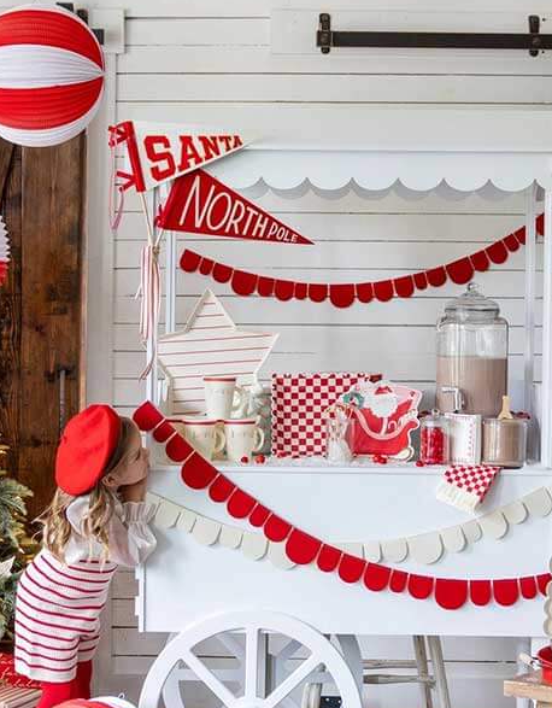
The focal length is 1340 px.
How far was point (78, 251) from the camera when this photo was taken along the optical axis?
4644 millimetres

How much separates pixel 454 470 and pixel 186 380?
774 millimetres

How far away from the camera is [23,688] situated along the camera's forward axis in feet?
13.5

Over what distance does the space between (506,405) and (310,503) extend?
0.59 meters

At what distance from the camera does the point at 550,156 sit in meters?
3.51

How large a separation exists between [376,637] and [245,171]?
6.15ft

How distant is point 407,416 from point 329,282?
1115 mm

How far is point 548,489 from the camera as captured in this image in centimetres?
345

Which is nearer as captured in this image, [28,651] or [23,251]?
[28,651]

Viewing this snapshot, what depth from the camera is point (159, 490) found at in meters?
3.47

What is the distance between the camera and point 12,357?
15.3 feet

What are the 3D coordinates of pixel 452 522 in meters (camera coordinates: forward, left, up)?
(3.46, -0.46, -0.44)

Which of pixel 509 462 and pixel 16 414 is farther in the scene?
pixel 16 414

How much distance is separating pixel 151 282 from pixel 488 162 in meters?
0.95

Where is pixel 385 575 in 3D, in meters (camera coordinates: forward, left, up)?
(3.42, -0.28, -0.57)

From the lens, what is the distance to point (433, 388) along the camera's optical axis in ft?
14.7

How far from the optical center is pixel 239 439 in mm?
3545

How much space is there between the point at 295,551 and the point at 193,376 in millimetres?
572

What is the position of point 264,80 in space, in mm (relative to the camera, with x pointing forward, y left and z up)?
(4625, 38, 934)

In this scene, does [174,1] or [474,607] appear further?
[174,1]

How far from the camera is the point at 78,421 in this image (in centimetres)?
339
